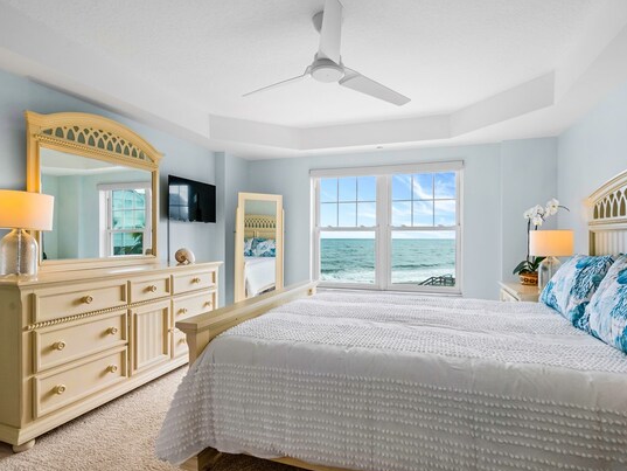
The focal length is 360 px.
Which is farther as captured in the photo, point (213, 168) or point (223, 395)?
point (213, 168)

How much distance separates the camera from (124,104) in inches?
118

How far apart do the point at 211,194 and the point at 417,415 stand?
144 inches

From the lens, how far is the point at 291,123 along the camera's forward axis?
13.9 ft

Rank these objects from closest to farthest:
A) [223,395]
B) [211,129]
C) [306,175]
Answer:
[223,395] < [211,129] < [306,175]

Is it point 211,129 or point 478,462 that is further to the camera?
point 211,129

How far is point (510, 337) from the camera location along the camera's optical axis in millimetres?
1647

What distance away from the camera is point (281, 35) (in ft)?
7.78

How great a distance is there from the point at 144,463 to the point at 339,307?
4.38ft

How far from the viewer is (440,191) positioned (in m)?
4.44

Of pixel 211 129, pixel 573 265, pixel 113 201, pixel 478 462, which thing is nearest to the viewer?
pixel 478 462

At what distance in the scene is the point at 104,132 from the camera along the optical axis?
9.77ft

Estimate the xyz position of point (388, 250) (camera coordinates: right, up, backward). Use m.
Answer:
(0.97, -0.20, -4.61)

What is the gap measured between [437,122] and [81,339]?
3.74 metres

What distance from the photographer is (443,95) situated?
11.0 feet

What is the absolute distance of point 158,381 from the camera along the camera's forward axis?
9.72 ft

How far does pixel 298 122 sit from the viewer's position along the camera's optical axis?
4198 mm

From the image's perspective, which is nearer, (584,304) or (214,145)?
(584,304)

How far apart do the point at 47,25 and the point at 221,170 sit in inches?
94.7

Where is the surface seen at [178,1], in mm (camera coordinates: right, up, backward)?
(-751, 1299, -2053)

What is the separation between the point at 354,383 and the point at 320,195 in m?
3.76

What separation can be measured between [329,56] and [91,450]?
8.45 feet

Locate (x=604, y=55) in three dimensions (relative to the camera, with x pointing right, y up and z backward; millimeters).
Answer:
(1728, 1068, -2090)
